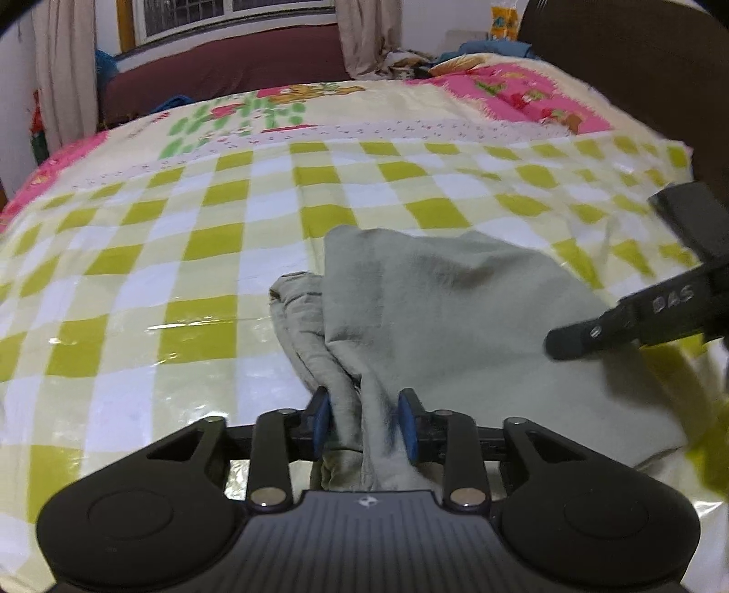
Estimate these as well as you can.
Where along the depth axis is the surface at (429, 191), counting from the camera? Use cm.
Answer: 36.2
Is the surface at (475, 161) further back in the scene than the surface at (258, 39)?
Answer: no
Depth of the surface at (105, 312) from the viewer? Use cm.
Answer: 21.1
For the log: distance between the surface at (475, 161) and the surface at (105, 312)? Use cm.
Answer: 50.9
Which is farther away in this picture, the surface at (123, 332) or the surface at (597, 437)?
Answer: surface at (123, 332)
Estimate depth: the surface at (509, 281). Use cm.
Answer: 19.2
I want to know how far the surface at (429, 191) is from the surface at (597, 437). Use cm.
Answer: 30.8
